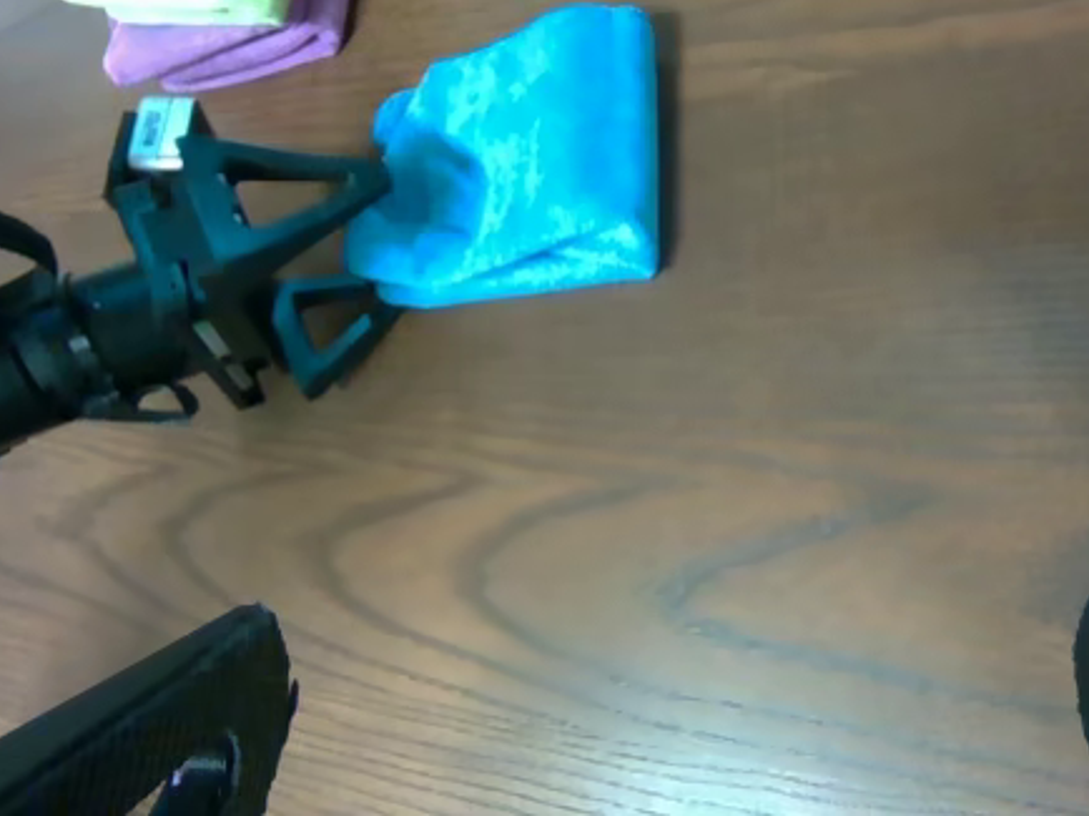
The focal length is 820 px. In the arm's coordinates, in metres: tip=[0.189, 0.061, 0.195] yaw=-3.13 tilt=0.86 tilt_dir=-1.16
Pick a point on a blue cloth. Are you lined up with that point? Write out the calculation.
Blue cloth: at (515, 214)
Where the gripper would land if lowered straight down: (921, 658)
Gap right in the picture ~ -0.148 m
Gap up in the picture ~ 0.181 m
Picture right, in the arm's axes = (cos(yaw), sin(yaw)) = (cos(-3.13), sin(-3.13)) = (-1.000, -0.012)
Picture up, in the arm's axes = (-sin(yaw), cos(yaw)) = (0.012, -1.000)
Move = gap right * picture right + gap up * picture up = -0.148 * (-1.000, -0.012) + 0.181 * (0.012, -1.000) = (0.150, -0.179) m
Target = tip + move = (0.189, 0.061) + (0.150, -0.179) = (0.339, -0.118) m
Distance to move = sqrt(0.150**2 + (-0.179)**2) = 0.234 m
Lined up (within 0.02 m)? 0.234 >= 0.02, so no
